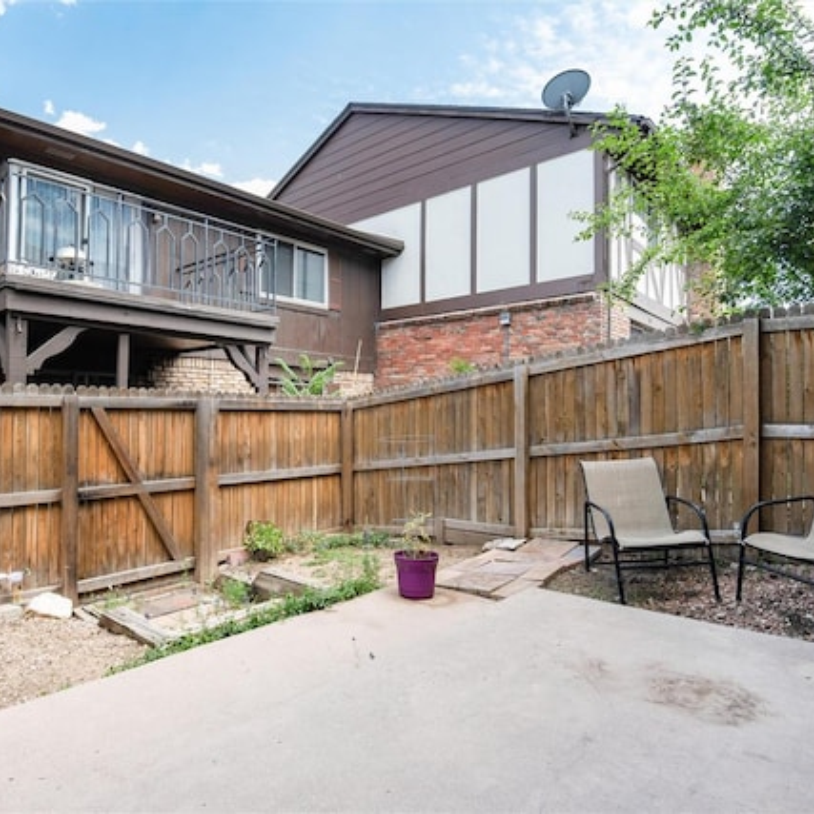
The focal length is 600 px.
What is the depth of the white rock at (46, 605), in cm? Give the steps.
Opposite edges: (26, 605), (73, 612)
True size: about 37.2 cm
Size in pixels = sqrt((73 - 26)^2 + (612 - 605)^2) = 48 px
Distance from the camera = focal length * true size / size in pixels = 600 * 37.2 / 48 = 465.0 cm
